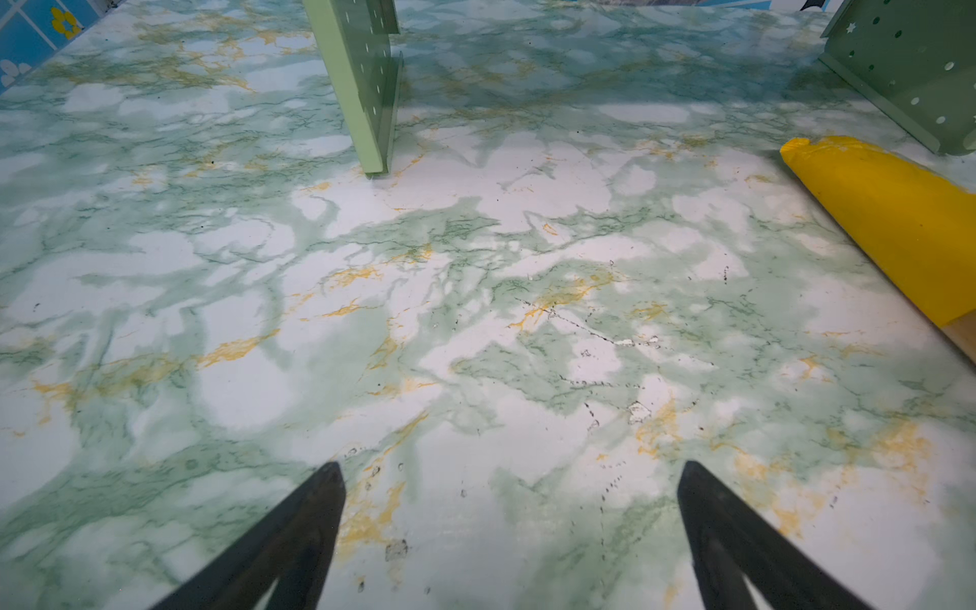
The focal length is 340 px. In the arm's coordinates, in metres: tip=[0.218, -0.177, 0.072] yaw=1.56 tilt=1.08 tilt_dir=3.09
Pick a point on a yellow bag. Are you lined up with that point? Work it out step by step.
Yellow bag: pixel (887, 221)
Spot straight below the gripper: (495, 503)
Offset right in the picture ≈ 0.243 m
Offset up in the picture ≈ 0.138 m
Picture right, in the arm's axes = (cos(yaw), sin(yaw)) = (cos(1.56), sin(1.56)) = (0.011, 1.000)
Picture up, in the arm's axes = (-sin(yaw), cos(yaw)) = (-1.000, 0.011)
Move = offset right * picture right + offset up * picture up = 0.243 * (0.011, 1.000) + 0.138 * (-1.000, 0.011) = (-0.135, 0.245) m
New position = tip + move = (0.218, -0.177) + (-0.135, 0.245) = (0.083, 0.068) m
Distance to move = sqrt((-0.135)^2 + 0.245^2) = 0.280 m
Lined up (within 0.02 m)? 0.280 >= 0.02, so no
